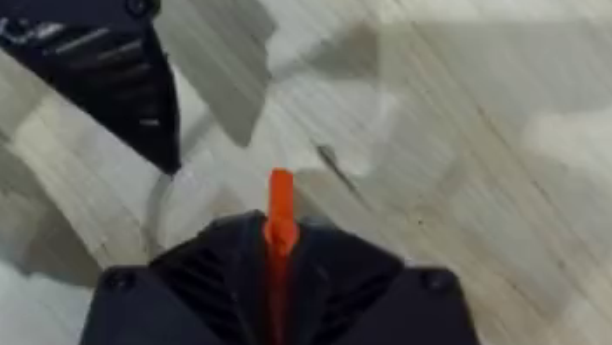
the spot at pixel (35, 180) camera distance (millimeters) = 311
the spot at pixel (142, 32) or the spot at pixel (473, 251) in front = spot at pixel (142, 32)
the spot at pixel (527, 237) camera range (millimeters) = 296
